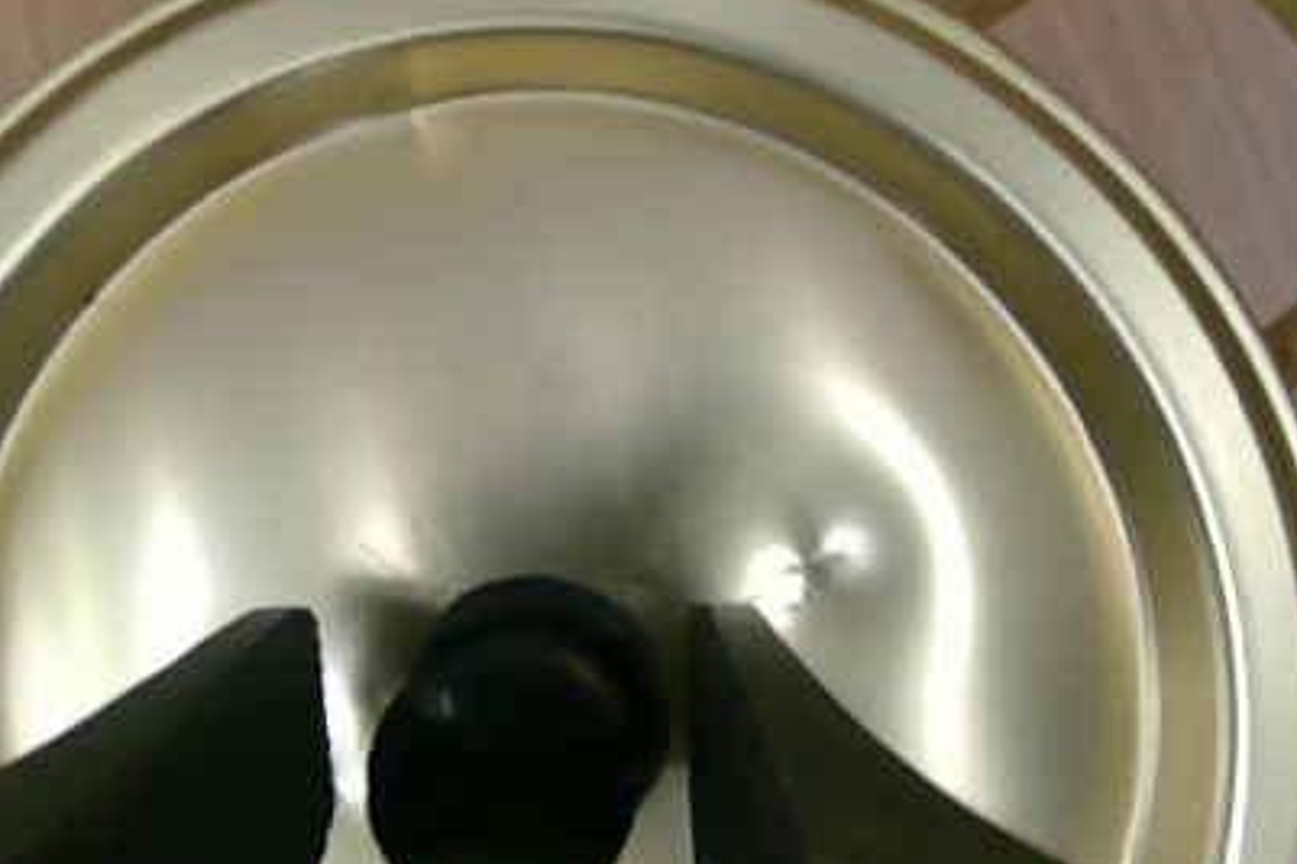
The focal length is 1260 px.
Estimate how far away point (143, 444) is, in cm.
14.2
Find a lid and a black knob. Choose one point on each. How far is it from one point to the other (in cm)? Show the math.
Lid: at (635, 257), depth ≈ 13.9 cm
Black knob: at (522, 742), depth ≈ 10.4 cm
Gap in the image plane ≈ 4.3 cm
Depth gap = 13.9 - 10.4 = 3.5 cm
Straight-line distance = sqrt(gap in the image plane^2 + depth gap^2) = sqrt(4.3^2 + 3.5^2) = 5.5 cm
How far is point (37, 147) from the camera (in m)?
0.136
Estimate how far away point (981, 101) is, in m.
0.131
